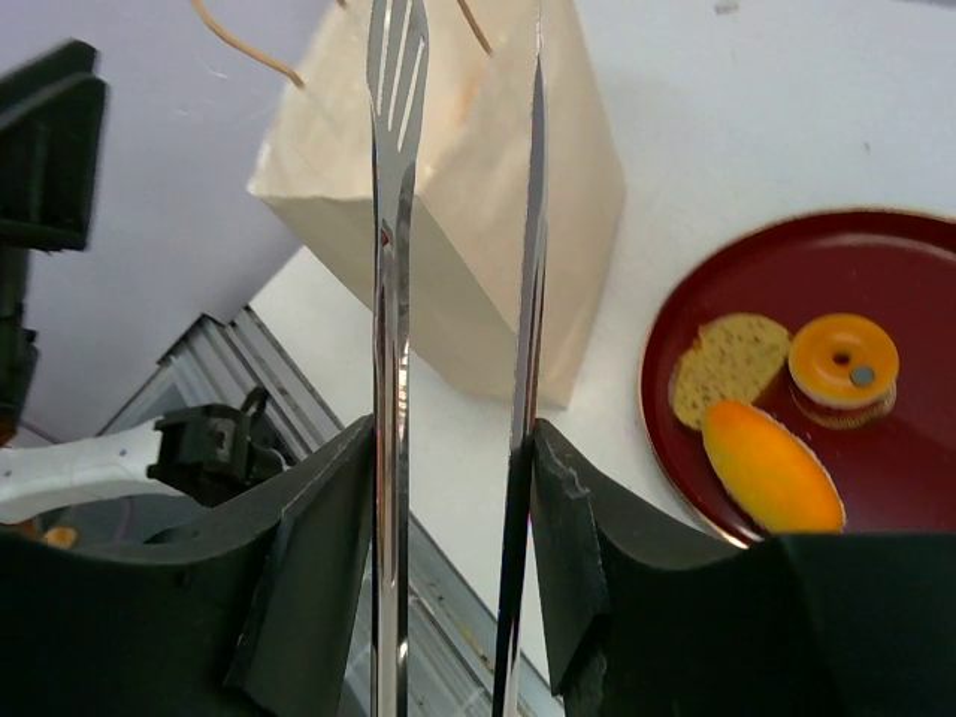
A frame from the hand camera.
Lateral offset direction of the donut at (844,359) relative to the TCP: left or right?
Looks like right.

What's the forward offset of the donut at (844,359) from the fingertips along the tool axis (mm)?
Around 196mm forward.

